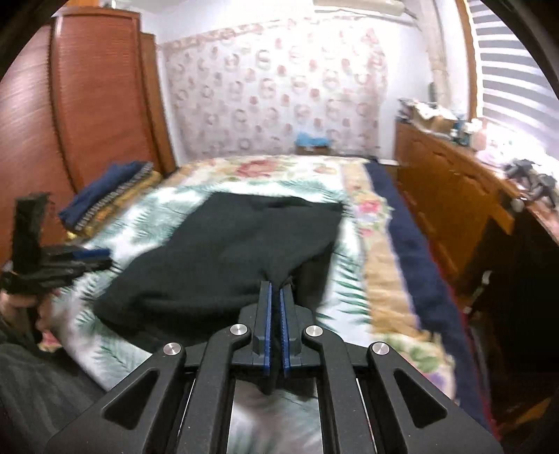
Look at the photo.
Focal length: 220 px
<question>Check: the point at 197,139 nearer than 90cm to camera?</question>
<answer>Nope.</answer>
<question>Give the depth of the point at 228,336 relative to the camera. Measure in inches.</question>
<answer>2.9</answer>
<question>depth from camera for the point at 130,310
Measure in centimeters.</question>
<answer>18.6</answer>
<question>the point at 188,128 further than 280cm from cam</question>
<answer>Nope.</answer>
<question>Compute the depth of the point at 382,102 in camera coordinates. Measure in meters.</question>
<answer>1.638</answer>
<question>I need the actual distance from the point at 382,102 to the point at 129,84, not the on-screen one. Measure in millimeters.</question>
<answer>2169</answer>
